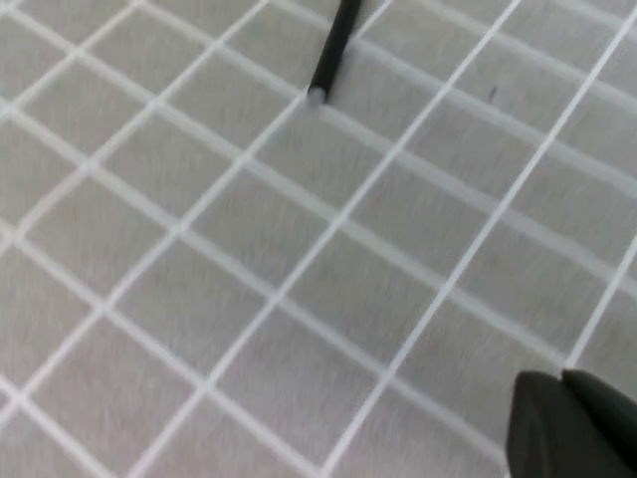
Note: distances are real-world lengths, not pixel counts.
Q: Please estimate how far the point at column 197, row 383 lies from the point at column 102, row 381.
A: 0.035 m
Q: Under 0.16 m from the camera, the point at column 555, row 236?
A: no
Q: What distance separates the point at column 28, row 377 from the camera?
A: 0.227 m
